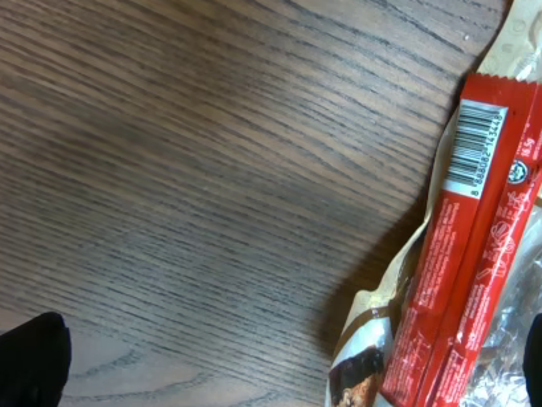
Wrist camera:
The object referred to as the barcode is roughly 3 cm long.
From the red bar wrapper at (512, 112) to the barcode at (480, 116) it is 1 cm.
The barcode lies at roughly 15 cm from the camera.
